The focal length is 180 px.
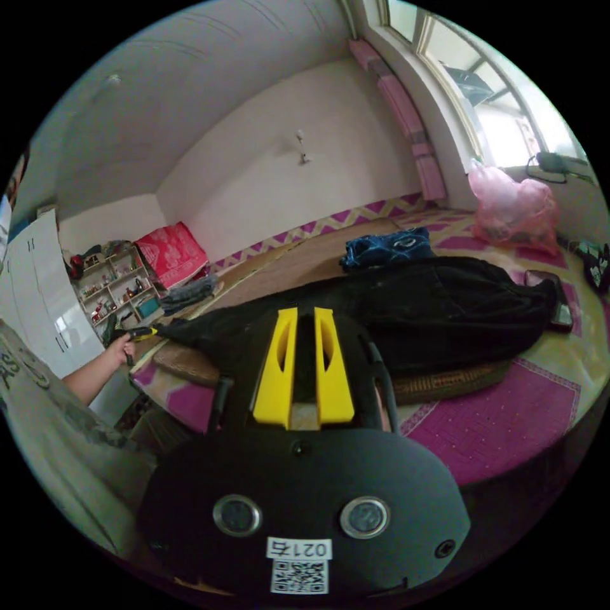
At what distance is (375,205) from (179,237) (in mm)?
3260

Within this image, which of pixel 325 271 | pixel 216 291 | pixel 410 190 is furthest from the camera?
pixel 410 190

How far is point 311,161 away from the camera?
6.078ft

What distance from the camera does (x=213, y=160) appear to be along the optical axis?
2086 millimetres

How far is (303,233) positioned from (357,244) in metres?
1.824

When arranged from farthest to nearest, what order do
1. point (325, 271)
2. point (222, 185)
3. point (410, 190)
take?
point (222, 185) → point (410, 190) → point (325, 271)

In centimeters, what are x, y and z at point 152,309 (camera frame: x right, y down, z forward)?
(-248.3, 5.2, 239.1)

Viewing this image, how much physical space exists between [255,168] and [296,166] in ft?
2.011

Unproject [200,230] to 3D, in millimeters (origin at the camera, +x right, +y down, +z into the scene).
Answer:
(-1843, -1378, 2807)

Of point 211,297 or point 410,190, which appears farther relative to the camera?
point 410,190

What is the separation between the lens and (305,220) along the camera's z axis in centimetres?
230.5

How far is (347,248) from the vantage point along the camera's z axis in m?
0.732

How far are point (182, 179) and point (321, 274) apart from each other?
11.488 feet

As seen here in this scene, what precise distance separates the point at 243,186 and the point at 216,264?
58.39 inches

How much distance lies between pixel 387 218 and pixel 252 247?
78.74 inches

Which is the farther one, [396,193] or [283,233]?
[283,233]

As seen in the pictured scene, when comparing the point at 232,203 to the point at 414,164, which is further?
the point at 232,203

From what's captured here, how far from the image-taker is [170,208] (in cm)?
268.3

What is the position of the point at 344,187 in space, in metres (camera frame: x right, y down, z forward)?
(0.544, -1.488, 1.928)

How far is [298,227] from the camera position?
7.800 feet

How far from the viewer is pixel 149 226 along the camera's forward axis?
2530 mm

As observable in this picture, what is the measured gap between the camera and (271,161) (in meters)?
1.959

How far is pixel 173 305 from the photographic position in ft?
3.483
